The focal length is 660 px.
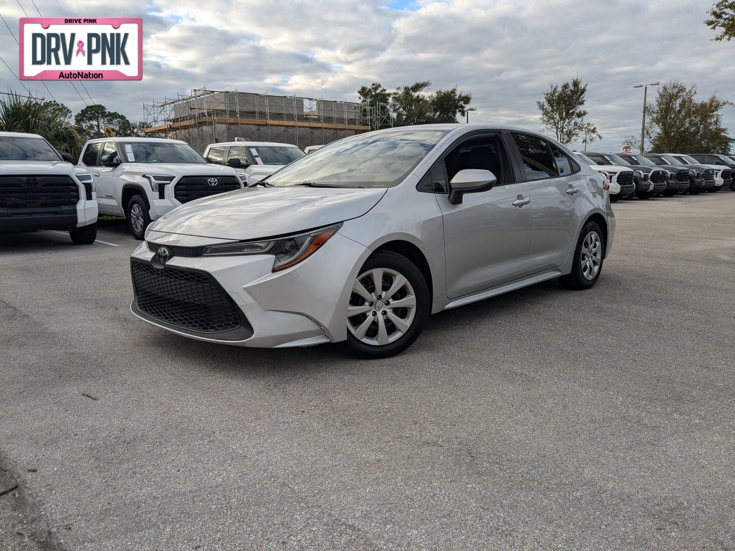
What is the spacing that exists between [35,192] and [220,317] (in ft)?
23.6

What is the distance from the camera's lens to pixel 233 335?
13.2 feet

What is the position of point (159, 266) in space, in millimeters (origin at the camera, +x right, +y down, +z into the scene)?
(-1365, -59, 4336)

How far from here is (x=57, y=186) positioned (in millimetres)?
10039

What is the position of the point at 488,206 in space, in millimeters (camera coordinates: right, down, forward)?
(939, -539, 5156)

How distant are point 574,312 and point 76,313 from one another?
4314 millimetres

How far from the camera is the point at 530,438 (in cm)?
321

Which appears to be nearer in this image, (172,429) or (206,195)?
(172,429)

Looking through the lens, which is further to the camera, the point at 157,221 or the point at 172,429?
the point at 157,221

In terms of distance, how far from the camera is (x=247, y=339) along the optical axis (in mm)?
3986

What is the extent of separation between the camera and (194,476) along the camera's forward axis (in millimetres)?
2836

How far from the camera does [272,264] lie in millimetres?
3953

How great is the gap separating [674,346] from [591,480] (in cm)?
229

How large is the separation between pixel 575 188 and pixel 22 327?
5.00 m

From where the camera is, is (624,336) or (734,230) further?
(734,230)

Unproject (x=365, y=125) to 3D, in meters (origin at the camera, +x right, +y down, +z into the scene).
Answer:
(-0.14, -13.09, 57.75)

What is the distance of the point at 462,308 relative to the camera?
590 centimetres

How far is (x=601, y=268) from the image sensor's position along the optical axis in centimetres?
688

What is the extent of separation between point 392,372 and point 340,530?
1.78m

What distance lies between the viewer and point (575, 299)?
245 inches

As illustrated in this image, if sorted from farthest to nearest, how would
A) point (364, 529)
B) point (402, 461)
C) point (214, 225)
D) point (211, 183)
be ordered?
point (211, 183) → point (214, 225) → point (402, 461) → point (364, 529)

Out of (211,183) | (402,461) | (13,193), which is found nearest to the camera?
(402,461)

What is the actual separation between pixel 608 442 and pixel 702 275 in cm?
517
